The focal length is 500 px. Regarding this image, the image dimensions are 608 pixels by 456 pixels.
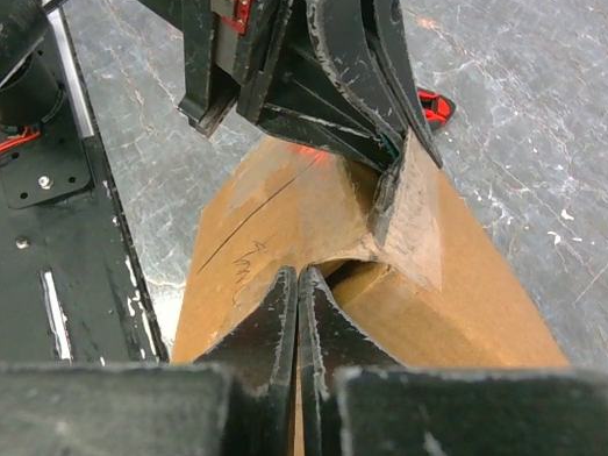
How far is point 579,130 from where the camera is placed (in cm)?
46.2

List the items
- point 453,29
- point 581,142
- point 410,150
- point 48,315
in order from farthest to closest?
1. point 453,29
2. point 581,142
3. point 48,315
4. point 410,150

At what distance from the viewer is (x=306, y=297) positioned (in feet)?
0.386

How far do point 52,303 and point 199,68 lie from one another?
30.0 cm

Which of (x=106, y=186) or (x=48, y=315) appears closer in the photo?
(x=48, y=315)

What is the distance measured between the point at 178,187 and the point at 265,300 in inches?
13.24

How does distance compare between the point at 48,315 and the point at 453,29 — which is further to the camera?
the point at 453,29

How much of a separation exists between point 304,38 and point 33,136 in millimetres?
361

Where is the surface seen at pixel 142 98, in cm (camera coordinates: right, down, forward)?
(-14.9, -12.0, 46.1)

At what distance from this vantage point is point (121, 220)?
16.53 inches

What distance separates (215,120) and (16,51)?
0.237 m

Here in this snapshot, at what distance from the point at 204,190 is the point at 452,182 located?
217mm

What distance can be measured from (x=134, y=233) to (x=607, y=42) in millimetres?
493

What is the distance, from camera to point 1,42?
13.18 inches

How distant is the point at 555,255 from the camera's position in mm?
420

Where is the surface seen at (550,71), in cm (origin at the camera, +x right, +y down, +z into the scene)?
(24.0, -15.2, 48.5)

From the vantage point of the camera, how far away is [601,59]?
19.36 inches

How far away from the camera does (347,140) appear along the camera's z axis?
0.665 ft

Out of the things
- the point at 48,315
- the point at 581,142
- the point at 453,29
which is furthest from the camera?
the point at 453,29

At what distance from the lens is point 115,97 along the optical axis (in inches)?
18.12

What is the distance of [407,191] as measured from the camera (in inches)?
6.52

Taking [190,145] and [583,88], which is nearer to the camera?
[190,145]

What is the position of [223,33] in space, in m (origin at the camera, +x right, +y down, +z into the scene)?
(-0.023, -0.055, 0.142)
